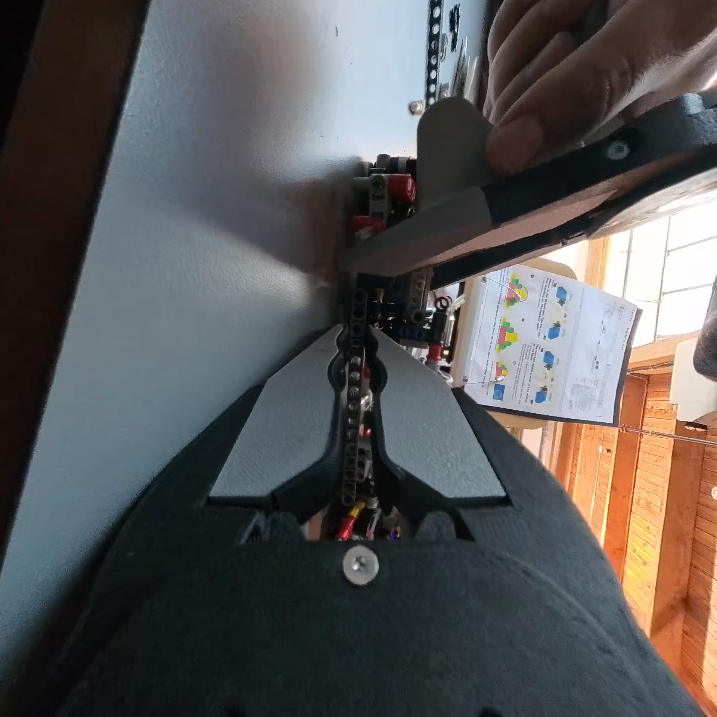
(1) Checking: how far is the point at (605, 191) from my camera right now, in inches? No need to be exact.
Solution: The depth is 4 in.
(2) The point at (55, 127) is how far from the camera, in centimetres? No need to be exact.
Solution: Close to 5 cm.
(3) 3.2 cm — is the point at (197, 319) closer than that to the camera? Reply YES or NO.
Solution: NO
